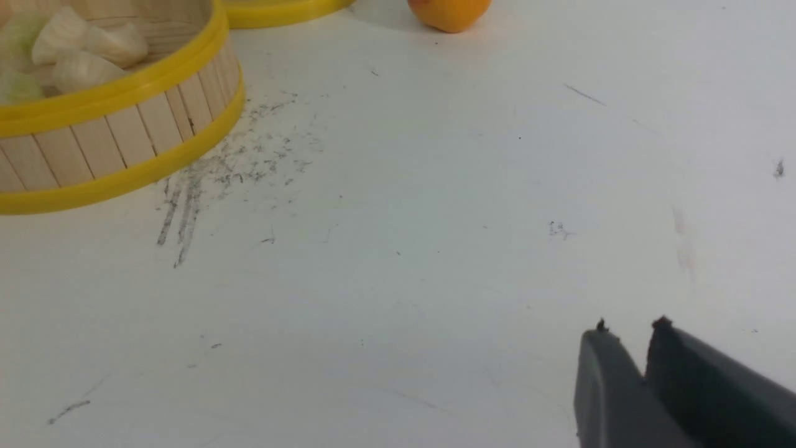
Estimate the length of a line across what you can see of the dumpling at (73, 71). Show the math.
Physical span ≈ 3.8 cm
Edge pixels: (52, 79), (108, 61)
Span in the image = sqrt((108 - 52)^2 + (79 - 61)^2) = 59 px
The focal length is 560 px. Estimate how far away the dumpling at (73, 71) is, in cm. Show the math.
Distance from the camera = focal length * physical span / span in the image = 560 * 3.8 / 59 = 36.1 cm
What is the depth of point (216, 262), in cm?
30.1
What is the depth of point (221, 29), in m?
0.375
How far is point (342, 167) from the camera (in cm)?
36.1
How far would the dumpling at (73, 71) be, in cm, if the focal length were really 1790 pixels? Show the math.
Distance from the camera = focal length * physical span / span in the image = 1790 * 3.8 / 59 = 115.3 cm
